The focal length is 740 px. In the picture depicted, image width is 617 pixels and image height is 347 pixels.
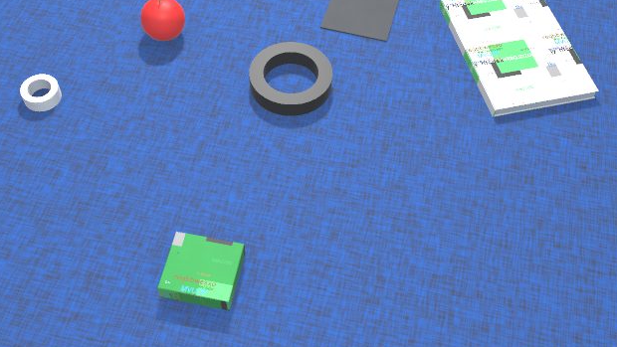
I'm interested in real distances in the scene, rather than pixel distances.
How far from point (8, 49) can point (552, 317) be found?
820 millimetres

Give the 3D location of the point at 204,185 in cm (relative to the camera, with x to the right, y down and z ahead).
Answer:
(-13.3, 1.5, 93.3)

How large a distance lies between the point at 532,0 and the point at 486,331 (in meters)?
0.539

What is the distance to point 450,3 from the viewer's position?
3.645ft

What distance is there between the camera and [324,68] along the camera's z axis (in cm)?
102.0

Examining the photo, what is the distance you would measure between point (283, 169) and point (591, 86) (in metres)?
0.441

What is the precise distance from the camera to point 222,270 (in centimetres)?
83.8

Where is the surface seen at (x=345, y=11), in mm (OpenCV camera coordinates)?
(56, -243, 1114)

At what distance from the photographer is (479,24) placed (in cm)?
108.8

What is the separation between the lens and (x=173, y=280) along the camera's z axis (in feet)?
2.718

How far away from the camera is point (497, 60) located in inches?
41.30

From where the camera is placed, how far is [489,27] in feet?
3.560

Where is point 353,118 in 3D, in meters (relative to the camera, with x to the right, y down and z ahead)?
(0.061, -0.074, 1.002)

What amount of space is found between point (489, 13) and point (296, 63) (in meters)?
0.298

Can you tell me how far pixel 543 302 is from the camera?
0.857m

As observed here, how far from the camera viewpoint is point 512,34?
1.078 meters

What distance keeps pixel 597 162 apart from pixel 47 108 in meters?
0.736
